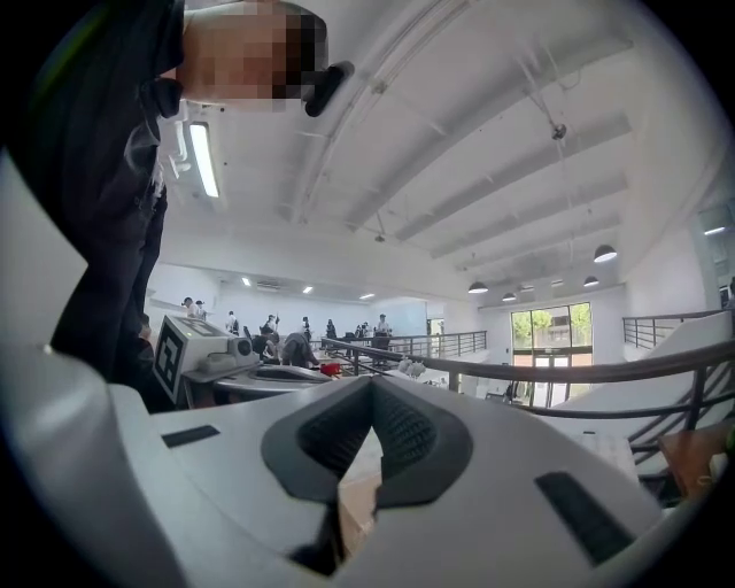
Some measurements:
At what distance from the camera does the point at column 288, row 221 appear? about 3.46 m
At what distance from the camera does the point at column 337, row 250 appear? about 3.97 m
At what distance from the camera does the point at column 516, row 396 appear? about 5.47 m
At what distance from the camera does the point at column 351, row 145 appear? about 2.04 m
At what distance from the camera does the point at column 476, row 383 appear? about 6.91 m
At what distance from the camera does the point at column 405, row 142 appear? about 2.00 m
